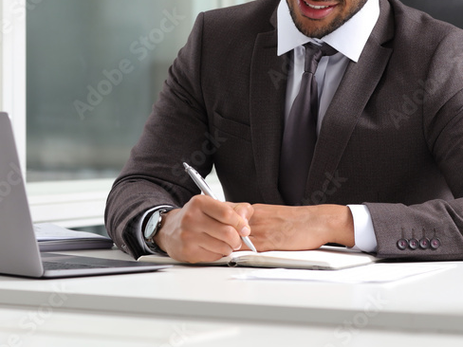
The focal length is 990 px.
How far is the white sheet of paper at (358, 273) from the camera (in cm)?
127.3
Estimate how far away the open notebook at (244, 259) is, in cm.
138.9
